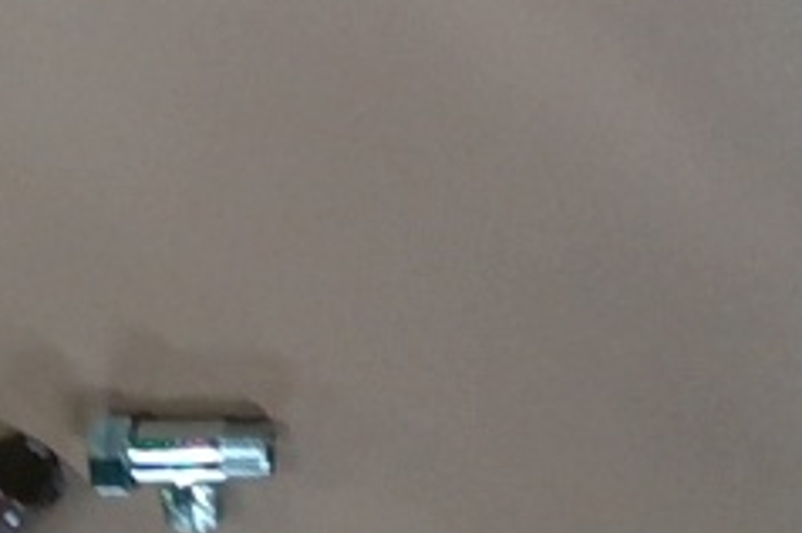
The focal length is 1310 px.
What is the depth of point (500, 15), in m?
0.377
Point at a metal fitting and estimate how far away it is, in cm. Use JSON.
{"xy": [166, 453], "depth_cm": 41.9}
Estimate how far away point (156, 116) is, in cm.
39.3
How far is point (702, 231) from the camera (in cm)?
40.1
